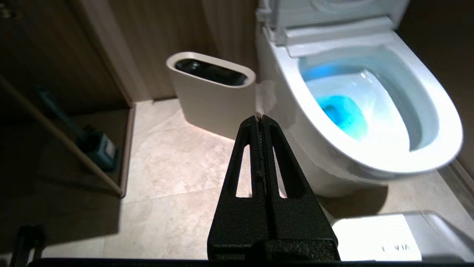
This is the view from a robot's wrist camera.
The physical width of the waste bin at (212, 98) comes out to 32 cm.
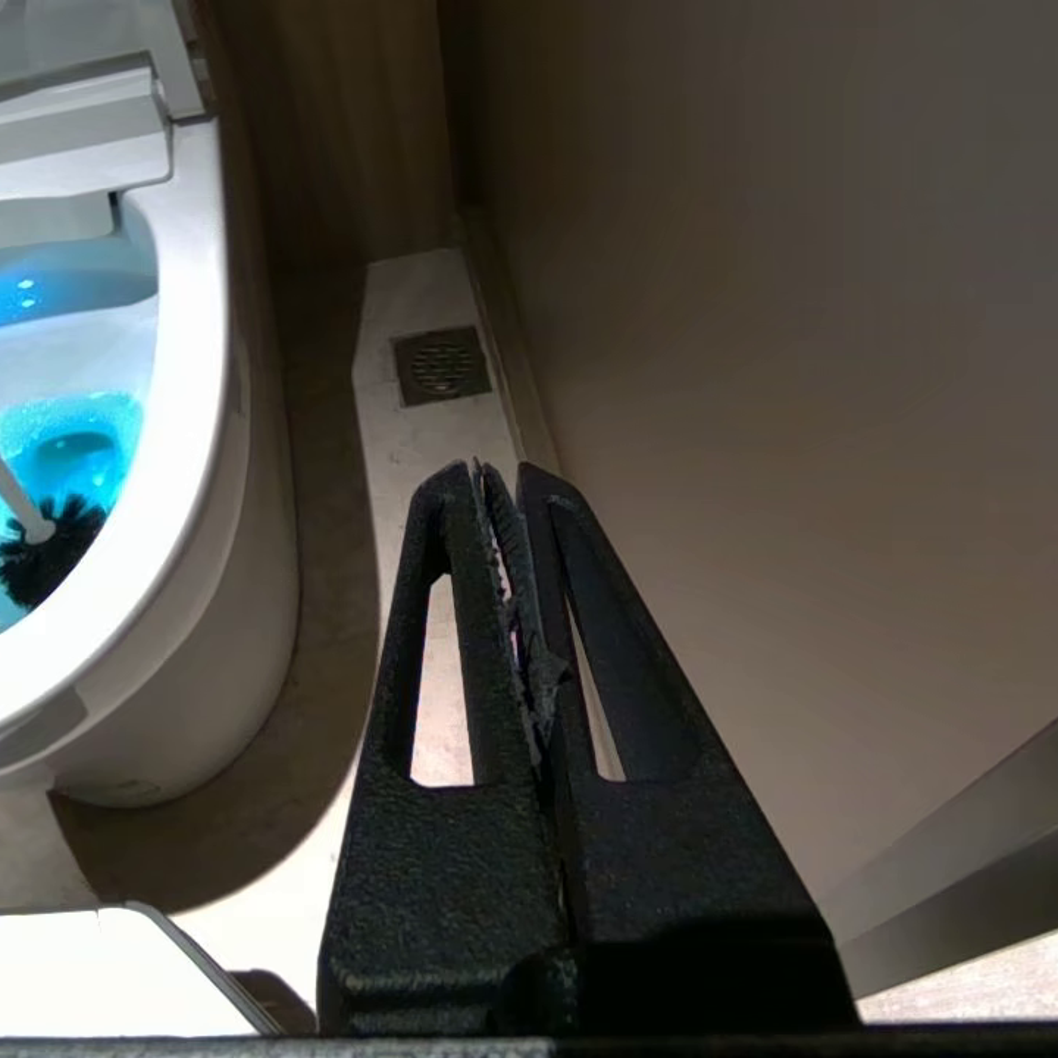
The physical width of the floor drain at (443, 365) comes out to 10 cm.
